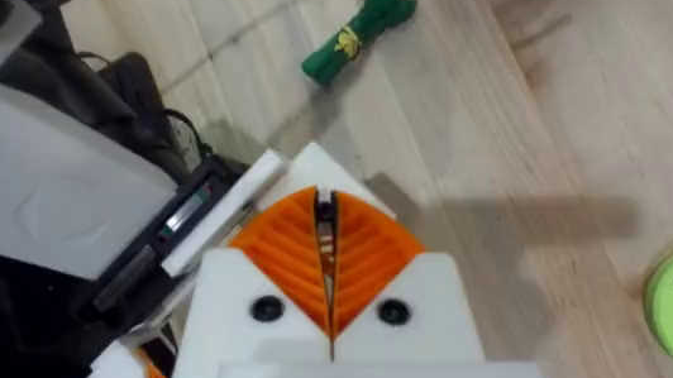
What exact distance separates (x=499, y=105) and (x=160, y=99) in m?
0.295

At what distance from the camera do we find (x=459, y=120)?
36.1cm

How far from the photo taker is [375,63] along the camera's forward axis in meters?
0.379

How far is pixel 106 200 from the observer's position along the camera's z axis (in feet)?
0.598

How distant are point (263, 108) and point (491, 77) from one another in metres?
0.186

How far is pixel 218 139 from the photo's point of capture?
41.0 cm

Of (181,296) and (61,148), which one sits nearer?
(61,148)

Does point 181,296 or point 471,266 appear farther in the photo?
point 471,266

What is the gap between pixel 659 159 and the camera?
32.9 cm

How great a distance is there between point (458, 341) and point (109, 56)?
0.444 metres

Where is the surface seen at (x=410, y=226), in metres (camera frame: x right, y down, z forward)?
(0.058, 0.030, 0.368)

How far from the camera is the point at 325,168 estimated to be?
0.683ft

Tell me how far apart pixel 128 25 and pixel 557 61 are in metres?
0.378

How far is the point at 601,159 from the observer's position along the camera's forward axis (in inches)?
13.28

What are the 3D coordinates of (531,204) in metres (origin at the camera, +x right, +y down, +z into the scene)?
(0.144, 0.011, 0.347)

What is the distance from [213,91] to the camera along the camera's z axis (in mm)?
412

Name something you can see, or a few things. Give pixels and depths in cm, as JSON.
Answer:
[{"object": "holder", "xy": [315, 170], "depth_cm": 20.5}]

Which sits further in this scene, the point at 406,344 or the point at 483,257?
the point at 483,257
